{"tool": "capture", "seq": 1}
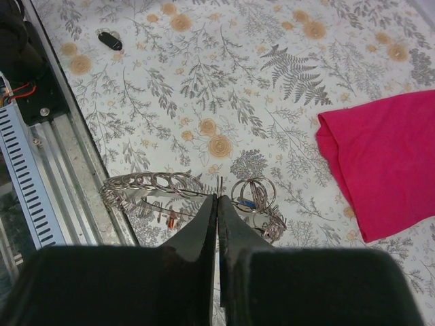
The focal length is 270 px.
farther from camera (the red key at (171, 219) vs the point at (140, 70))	the point at (140, 70)
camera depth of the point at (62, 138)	43.3 cm
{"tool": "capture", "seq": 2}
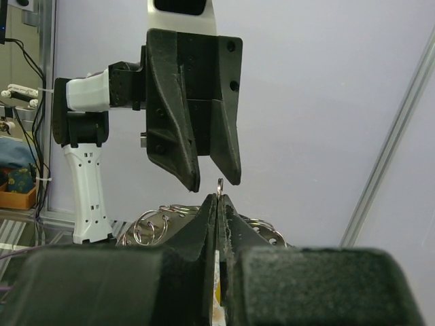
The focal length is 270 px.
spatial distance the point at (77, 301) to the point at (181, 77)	18.5 cm
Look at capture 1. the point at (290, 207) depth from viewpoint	42.8 cm
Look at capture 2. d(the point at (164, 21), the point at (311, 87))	65.6 cm
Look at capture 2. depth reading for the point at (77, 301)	3.0 cm
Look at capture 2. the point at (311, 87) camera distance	77.5 cm
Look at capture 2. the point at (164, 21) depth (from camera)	20.8 cm
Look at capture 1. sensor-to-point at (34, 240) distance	38.9 cm
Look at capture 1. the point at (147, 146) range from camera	44.0 cm
